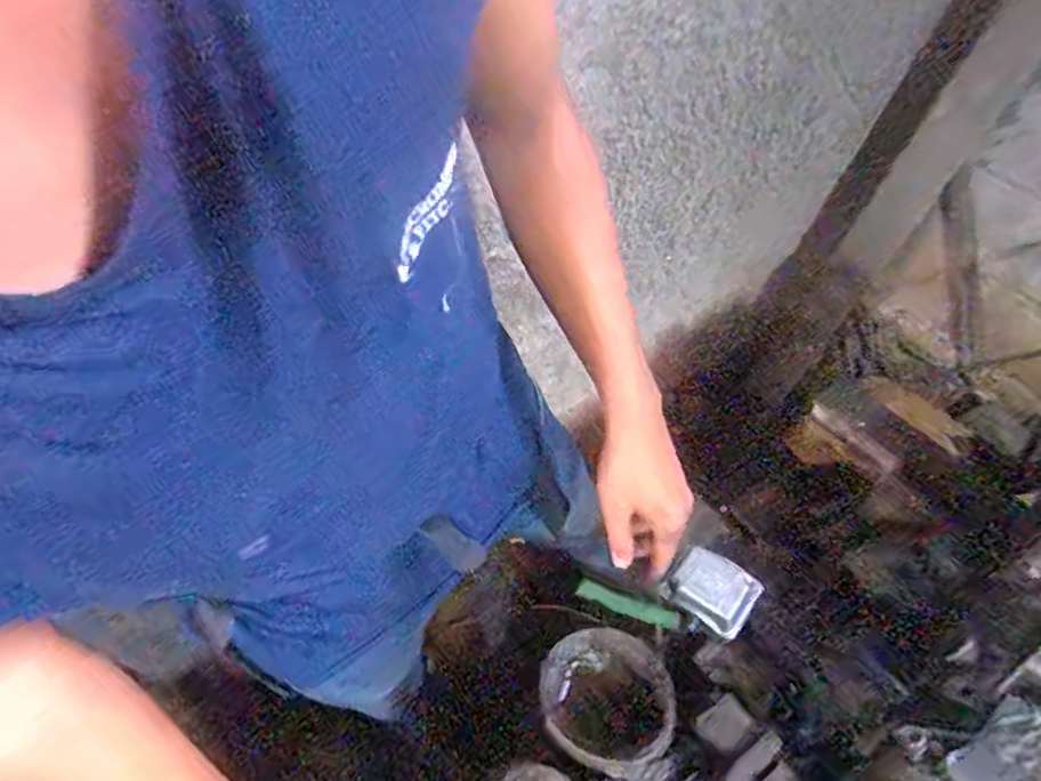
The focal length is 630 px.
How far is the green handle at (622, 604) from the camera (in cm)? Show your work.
Edge pixels: (577, 587), (682, 624)
Real span ~ 11.9 cm
Apparent span = sqrt((682 - 577)**2 + (624 - 587)**2) = 111 px
Distance = focal length * real span / apparent span = 630 * 11.9 / 111 = 67.5 cm
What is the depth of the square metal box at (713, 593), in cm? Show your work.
Edge pixels: (671, 567), (748, 619)
Real span ~ 9.9 cm
Apparent span = sqrt((748 - 671)**2 + (619 - 567)**2) = 93 px
Distance = focal length * real span / apparent span = 630 * 9.9 / 93 = 67.1 cm
